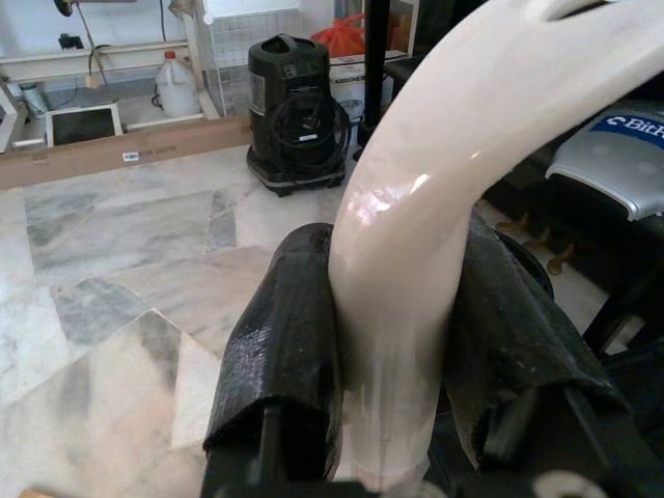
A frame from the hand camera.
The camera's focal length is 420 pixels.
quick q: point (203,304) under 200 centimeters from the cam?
Yes

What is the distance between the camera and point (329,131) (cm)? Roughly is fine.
It's roughly 122 centimeters from the lens.

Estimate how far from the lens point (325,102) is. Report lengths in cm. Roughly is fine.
About 117 centimeters.

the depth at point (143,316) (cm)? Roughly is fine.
It's roughly 98 centimeters from the lens.

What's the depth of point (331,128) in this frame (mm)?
Close to 1222 millimeters.

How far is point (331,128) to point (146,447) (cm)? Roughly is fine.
About 91 centimeters apart.

